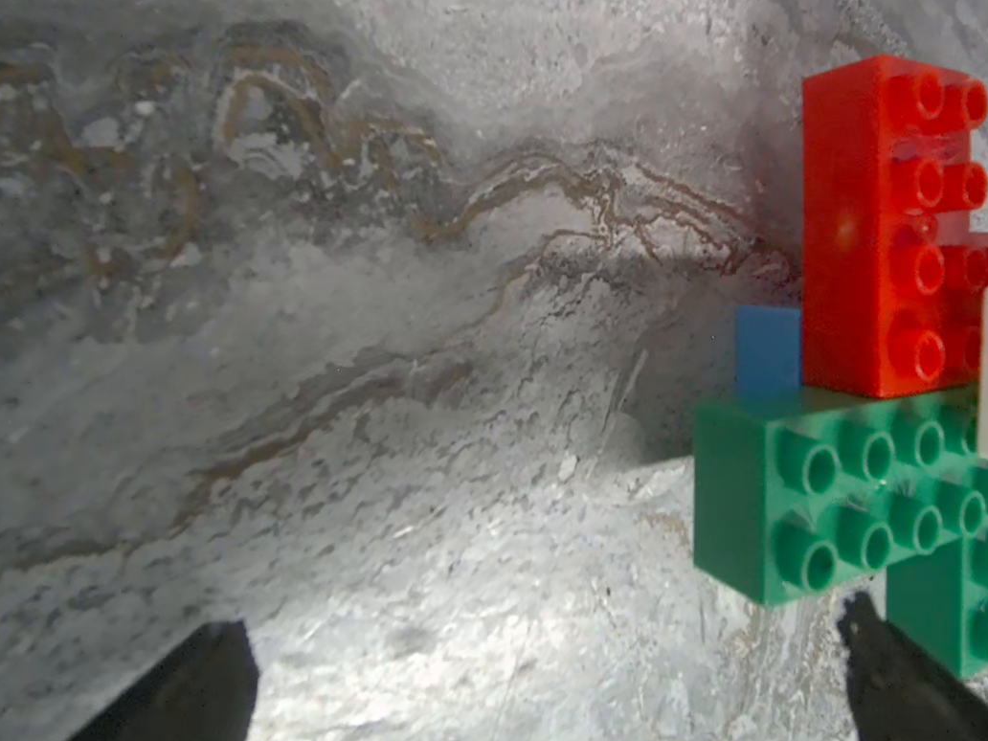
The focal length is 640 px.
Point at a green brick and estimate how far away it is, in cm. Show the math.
Position in the image: (842, 485)
Edges: (855, 398), (880, 570)
Apparent size = sqrt((880 - 855)^2 + (570 - 398)^2) = 174 px
True size: about 3.1 cm
Distance = focal length * true size / apparent size = 640 * 3.1 / 174 = 11.4 cm
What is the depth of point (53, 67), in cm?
9.4
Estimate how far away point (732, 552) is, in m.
0.118
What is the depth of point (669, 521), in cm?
15.0
